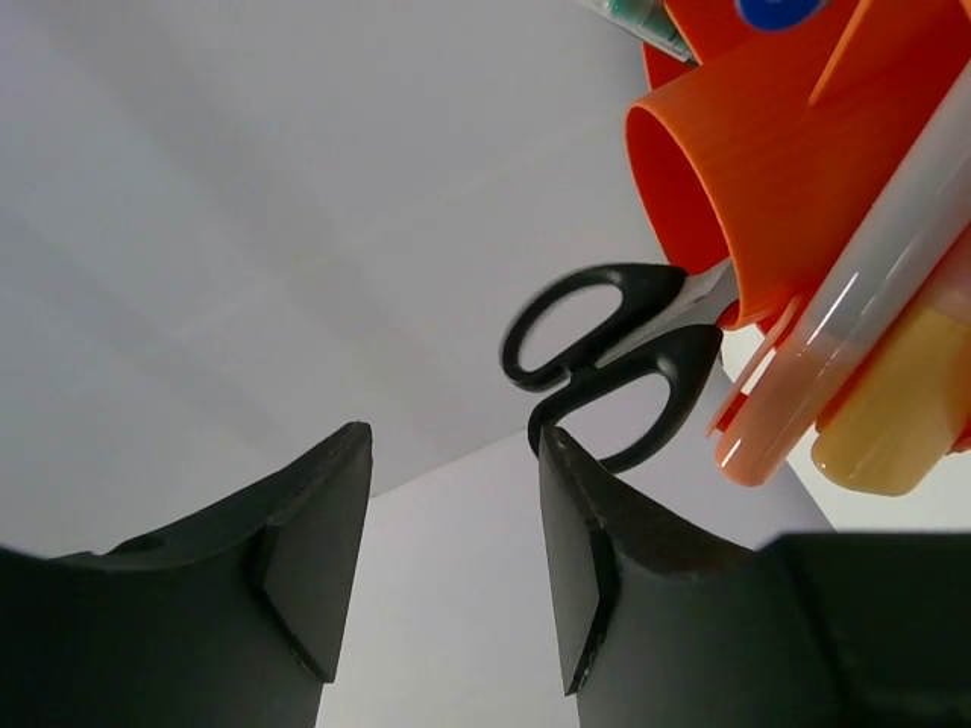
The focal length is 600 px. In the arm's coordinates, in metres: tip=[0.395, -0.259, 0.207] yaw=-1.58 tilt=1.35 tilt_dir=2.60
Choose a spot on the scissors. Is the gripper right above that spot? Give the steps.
Scissors: pixel (662, 332)
Going straight down, the gripper lands at: (760, 309)
Error right in the picture ~ 0.002 m
Error up in the picture ~ -0.020 m
Picture right, in the arm's axes = (cos(yaw), sin(yaw)) = (cos(-1.58), sin(-1.58)) = (-0.009, -1.000)
Picture up, in the arm's axes = (-sin(yaw), cos(yaw)) = (1.000, -0.009)
Move = error right * picture right + error up * picture up = 0.002 * (-0.009, -1.000) + (-0.020) * (1.000, -0.009) = (-0.020, -0.002) m
Target = tip + move = (0.395, -0.259) + (-0.020, -0.002) = (0.375, -0.261) m
Distance to move = sqrt((-0.020)**2 + (-0.002)**2) = 0.02010 m
Lined up (within 0.02 m)? 0.02010 >= 0.02, so no
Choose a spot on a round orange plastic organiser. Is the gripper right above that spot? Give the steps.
Round orange plastic organiser: pixel (763, 150)
Going straight down, the gripper lands at: (760, 309)
Error right in the picture ~ -0.036 m
Error up in the picture ~ 0.015 m
Picture right, in the arm's axes = (cos(yaw), sin(yaw)) = (cos(-1.58), sin(-1.58)) = (-0.009, -1.000)
Picture up, in the arm's axes = (-sin(yaw), cos(yaw)) = (1.000, -0.009)
Move = error right * picture right + error up * picture up = -0.036 * (-0.009, -1.000) + 0.015 * (1.000, -0.009) = (0.015, 0.036) m
Target = tip + move = (0.395, -0.259) + (0.015, 0.036) = (0.410, -0.223) m
Distance to move = sqrt(0.015**2 + 0.036**2) = 0.039 m
Lined up (within 0.02 m)? 0.039 >= 0.02, so no
